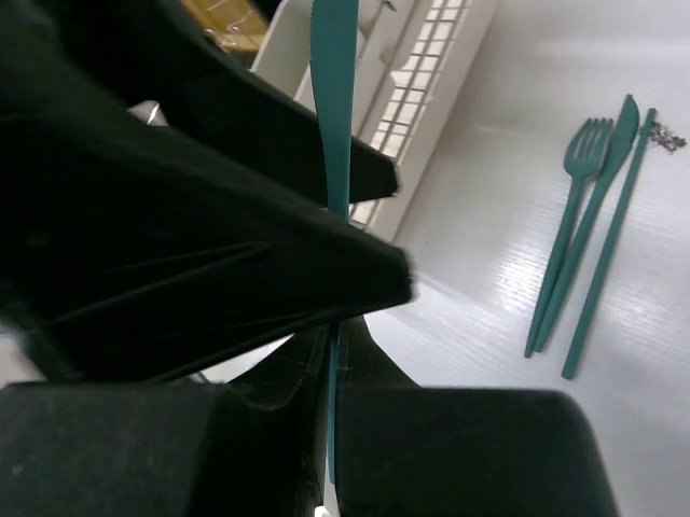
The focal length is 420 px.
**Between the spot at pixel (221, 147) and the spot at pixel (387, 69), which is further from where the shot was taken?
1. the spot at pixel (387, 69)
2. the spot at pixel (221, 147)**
1. the spot at pixel (387, 69)

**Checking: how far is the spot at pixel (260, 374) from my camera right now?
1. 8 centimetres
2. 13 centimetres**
1. 8 centimetres

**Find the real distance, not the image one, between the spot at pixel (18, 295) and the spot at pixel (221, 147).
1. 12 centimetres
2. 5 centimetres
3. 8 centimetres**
3. 8 centimetres

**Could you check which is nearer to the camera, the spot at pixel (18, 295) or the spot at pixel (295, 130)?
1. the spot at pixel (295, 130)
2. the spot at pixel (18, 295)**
2. the spot at pixel (18, 295)

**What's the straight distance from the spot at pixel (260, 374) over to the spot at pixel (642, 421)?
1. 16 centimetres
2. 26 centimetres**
2. 26 centimetres

